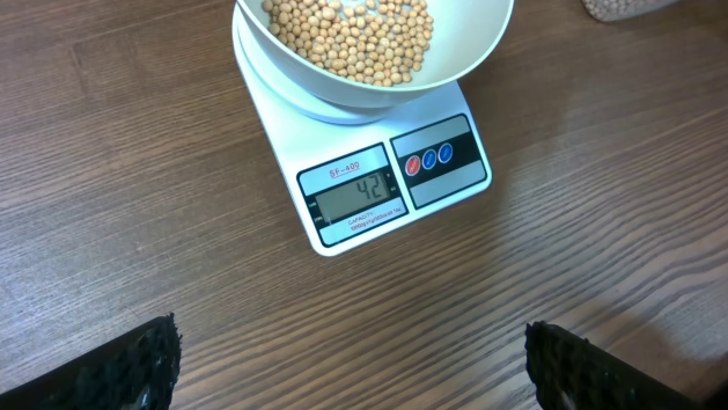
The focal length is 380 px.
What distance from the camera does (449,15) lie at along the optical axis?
265 millimetres

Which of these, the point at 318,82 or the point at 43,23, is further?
the point at 43,23

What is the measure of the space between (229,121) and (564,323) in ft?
1.007

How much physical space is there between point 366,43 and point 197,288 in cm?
19.6

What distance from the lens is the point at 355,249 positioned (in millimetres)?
276

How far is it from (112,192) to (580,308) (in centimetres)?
36.5

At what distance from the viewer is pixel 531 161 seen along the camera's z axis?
32.4 centimetres

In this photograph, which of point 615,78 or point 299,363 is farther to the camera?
point 615,78

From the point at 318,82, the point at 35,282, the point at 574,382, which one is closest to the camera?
the point at 574,382

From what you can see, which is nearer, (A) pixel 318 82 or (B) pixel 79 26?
(A) pixel 318 82

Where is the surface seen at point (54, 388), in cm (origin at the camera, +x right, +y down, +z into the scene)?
(-5.0, 3.0, 6.0)

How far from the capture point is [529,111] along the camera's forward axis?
0.331 metres

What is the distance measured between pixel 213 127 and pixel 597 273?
33.3cm

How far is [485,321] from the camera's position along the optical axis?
0.291 metres

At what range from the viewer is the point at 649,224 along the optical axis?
0.343m

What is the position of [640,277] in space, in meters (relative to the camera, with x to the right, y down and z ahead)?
(0.246, 0.064, 0.331)

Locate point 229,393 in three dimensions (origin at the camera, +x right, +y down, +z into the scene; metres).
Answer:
(-0.088, 0.123, 0.242)

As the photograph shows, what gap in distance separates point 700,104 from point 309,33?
40.5cm

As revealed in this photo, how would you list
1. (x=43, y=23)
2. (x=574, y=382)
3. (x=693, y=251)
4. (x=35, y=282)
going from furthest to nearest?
(x=693, y=251), (x=43, y=23), (x=35, y=282), (x=574, y=382)

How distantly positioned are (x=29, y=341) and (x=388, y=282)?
0.227m

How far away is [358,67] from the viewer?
9.64 inches

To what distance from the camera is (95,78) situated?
0.253 meters

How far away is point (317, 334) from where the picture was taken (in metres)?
0.260
